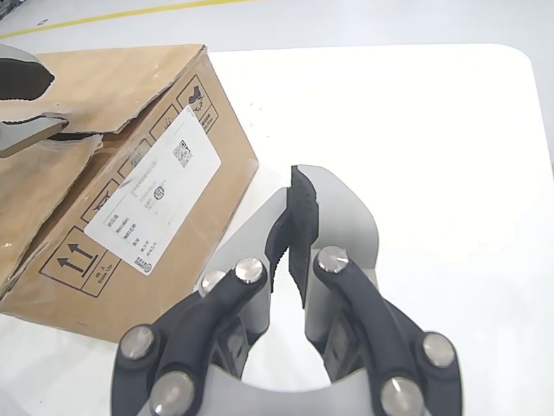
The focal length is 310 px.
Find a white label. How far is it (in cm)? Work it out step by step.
Position in the image: (143, 214)
Edges: (114, 254), (204, 131)
Size in the image = √((204 − 114)² + (254 − 131)²) = 152 px
True size ≈ 12.6 cm
Distance from the camera = focal length × true size ÷ size in the image = 310 × 12.6 ÷ 152 = 25.7 cm
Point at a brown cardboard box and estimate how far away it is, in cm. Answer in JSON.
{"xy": [8, 237], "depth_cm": 18.6}
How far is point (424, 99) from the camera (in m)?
0.387
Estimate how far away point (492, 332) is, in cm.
23.1
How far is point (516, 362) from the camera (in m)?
0.216
